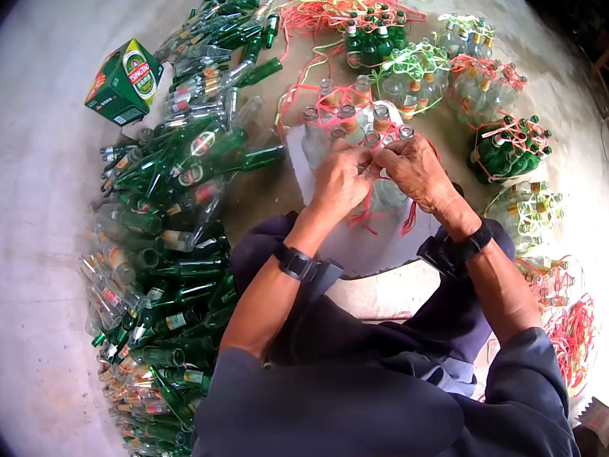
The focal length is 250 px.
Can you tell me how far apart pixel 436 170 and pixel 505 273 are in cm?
15.3

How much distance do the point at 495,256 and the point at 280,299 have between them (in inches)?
11.14

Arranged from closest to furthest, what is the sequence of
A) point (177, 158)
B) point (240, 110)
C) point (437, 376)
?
1. point (437, 376)
2. point (177, 158)
3. point (240, 110)

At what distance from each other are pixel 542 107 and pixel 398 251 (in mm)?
1113

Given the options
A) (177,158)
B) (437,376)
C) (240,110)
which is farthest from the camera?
(240,110)

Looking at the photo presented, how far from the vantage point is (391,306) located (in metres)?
0.783

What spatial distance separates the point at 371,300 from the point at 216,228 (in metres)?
0.603

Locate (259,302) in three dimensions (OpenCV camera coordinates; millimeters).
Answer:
(-61, 99, 326)

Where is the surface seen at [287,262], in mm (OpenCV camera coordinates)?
(-22, 44, 331)

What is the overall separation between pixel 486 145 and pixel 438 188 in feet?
1.958

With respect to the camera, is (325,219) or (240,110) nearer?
(325,219)

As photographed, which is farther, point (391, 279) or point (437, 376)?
point (391, 279)

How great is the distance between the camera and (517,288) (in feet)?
0.723

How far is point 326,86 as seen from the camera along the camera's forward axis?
40.8 cm

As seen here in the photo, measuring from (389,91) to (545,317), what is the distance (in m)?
1.080

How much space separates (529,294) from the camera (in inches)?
8.46

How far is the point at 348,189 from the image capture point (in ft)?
1.087

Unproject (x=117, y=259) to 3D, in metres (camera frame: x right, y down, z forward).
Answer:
(-0.589, 0.093, 0.629)

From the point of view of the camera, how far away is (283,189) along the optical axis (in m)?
0.942

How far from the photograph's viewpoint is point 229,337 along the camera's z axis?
0.325 metres

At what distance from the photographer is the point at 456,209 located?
24.8 cm

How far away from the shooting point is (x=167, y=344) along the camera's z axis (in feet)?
2.327
